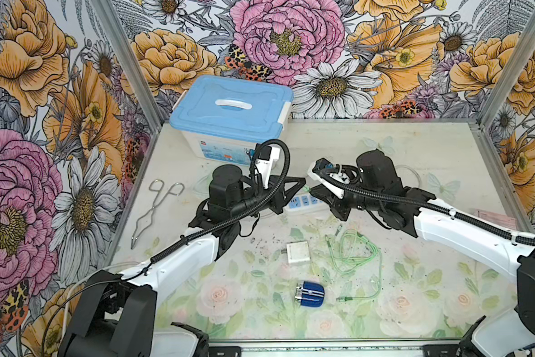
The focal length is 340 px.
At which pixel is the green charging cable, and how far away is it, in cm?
(349, 250), 92.8 cm
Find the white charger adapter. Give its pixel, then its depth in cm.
(298, 252), 89.1 cm
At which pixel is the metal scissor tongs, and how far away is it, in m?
(157, 185), 1.066 m
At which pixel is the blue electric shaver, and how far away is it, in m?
(308, 293), 0.823 m
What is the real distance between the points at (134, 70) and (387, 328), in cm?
102.4
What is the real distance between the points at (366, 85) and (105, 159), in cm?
82.9
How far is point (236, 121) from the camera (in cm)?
98.9
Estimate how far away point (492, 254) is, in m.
0.495
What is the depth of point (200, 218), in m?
0.662
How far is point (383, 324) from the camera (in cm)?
81.3
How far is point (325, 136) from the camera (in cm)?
120.9
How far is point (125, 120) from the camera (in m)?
1.070
